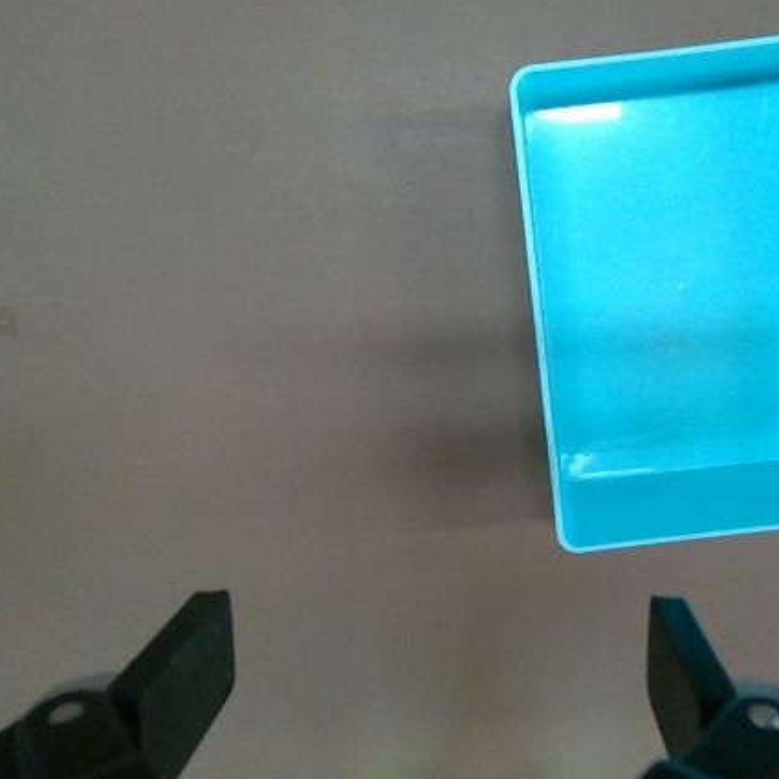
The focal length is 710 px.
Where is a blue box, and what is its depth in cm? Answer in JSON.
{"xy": [715, 189], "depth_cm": 53.3}
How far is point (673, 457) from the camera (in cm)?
57.7
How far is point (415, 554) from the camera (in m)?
0.598
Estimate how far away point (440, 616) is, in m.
0.610
